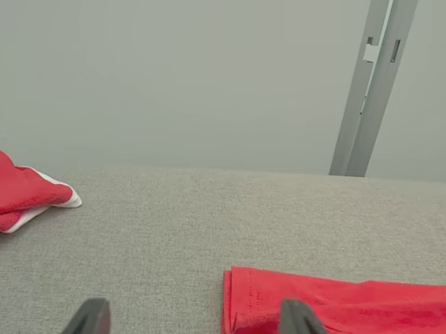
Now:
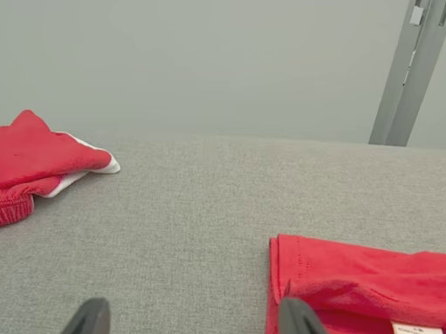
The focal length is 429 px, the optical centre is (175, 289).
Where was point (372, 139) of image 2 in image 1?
[332, 169]
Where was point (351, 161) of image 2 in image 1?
[306, 192]
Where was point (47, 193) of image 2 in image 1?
[7, 228]
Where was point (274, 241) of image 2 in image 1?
[228, 274]
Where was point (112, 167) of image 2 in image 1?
[73, 201]
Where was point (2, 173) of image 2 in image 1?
out of view
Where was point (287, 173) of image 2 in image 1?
[244, 205]
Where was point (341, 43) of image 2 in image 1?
[299, 78]
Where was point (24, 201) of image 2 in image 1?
out of view
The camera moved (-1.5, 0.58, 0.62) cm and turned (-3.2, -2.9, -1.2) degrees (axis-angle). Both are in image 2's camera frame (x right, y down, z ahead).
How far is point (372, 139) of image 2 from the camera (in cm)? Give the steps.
Same point in image 1: (332, 169)
Lens distortion: small
With the camera's turn undone = (332, 169) rotated by (3.2, 2.9, 1.2) degrees = (363, 144)
Parallax in x = 363 − 372 = -9 px, too small to triangulate
Depth ≈ 79.6 cm
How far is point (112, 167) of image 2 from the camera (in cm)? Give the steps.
Same point in image 1: (73, 201)
Lens distortion: small
With the camera's turn undone = (73, 201) rotated by (3.2, 2.9, 1.2) degrees = (97, 175)
Parallax in x = 97 − 112 = -15 px
Pixels from centre = 97 − 175 = -78 px
Depth = (focal length × move right − pixels from centre × move ahead) ÷ parallax = (429 × (-1.5) − (-78) × 0.62) ÷ (-15) = (-643.5 − (-48.36)) ÷ (-15) = -595.14 ÷ (-15) = 39.7 cm
